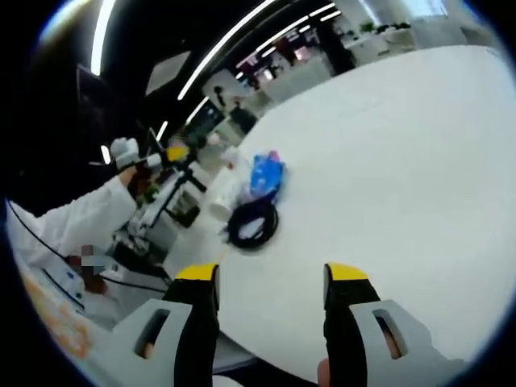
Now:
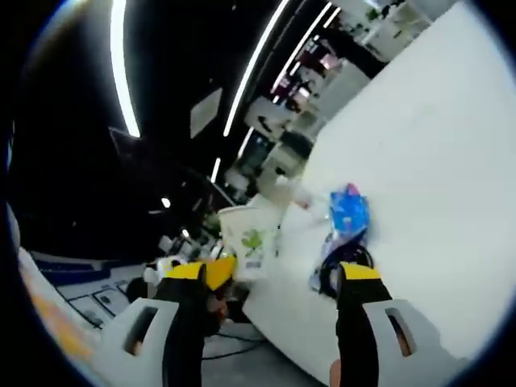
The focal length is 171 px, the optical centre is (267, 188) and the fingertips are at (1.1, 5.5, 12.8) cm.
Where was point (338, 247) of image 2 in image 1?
[247, 202]
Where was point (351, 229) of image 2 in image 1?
[263, 188]
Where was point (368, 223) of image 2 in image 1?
[280, 186]
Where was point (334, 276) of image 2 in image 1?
[245, 231]
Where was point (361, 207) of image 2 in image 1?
[278, 172]
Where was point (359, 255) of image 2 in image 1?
[267, 213]
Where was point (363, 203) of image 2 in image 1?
[280, 168]
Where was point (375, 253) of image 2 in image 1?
[283, 212]
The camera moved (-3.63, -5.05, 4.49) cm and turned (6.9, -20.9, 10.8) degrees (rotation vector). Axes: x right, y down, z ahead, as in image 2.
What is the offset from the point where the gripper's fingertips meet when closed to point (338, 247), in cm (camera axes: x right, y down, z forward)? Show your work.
In image 1: (247, 202)
Lens distortion: too large to triangulate
Depth by eye ≈ 31.1 cm
Right of the camera ≈ 14.3 cm
Down from the camera ≈ 11.9 cm
From the fingertips = (right, down, depth) - fingertips = (14.3, 11.9, 31.1) - (1.1, 5.5, 12.8) = (13.2, 6.4, 18.3) cm
Between the fingers? no
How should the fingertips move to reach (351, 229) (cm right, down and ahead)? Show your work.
In image 1: (263, 188)
Lens distortion: too large to triangulate
Depth by eye ≈ 29.9 cm
Right of the camera ≈ 16.5 cm
Down from the camera ≈ 8.0 cm
From the fingertips = (right, down, depth) - fingertips = (16.5, 8.0, 29.9) - (1.1, 5.5, 12.8) = (15.4, 2.5, 17.1) cm
Between the fingers? no
